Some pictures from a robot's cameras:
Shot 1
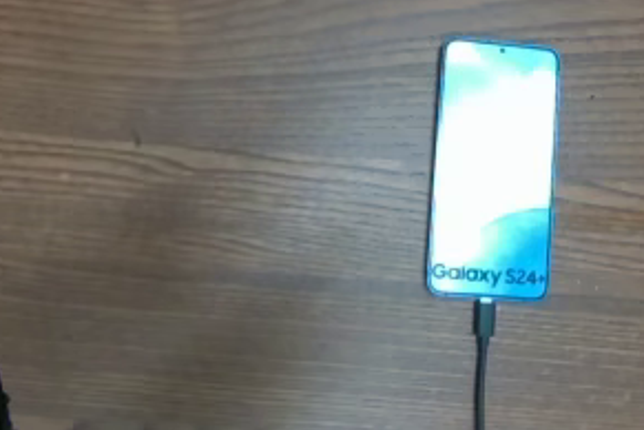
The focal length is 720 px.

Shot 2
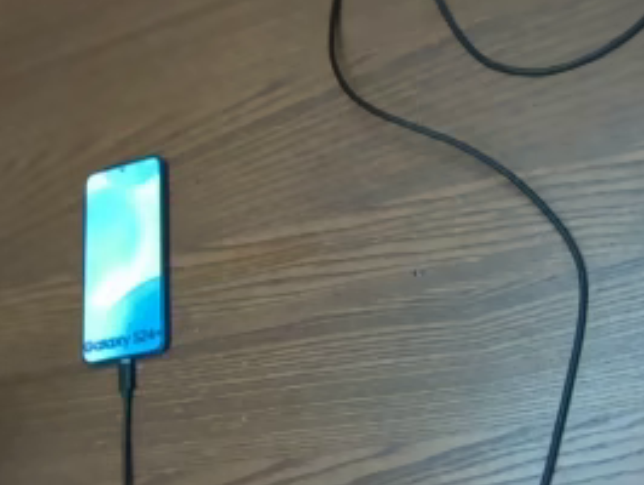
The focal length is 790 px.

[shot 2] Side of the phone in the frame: left.
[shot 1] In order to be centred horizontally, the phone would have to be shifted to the left.
